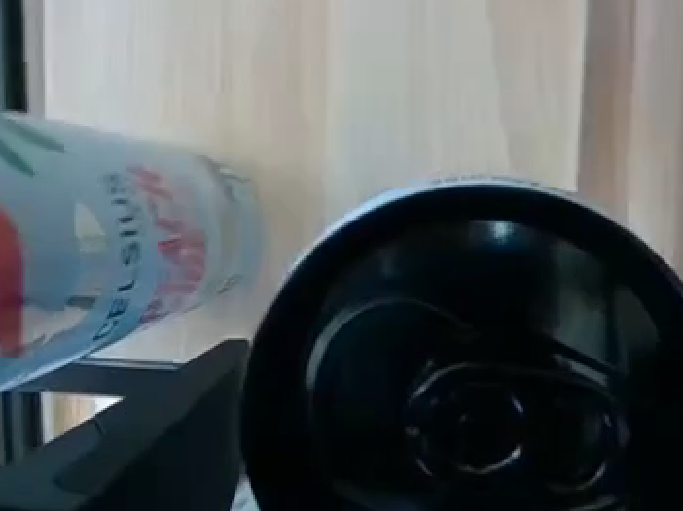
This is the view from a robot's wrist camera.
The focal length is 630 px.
Q: Estimate the camera's range to the surface at (674, 253).
A: 34.3 cm.
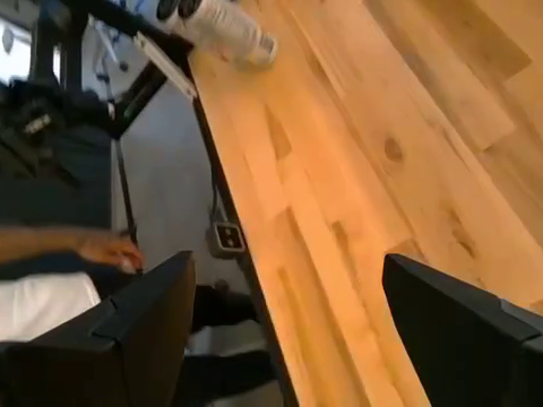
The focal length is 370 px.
Q: Estimate the camera's range to the surface at (513, 382).
A: 6.1 cm.
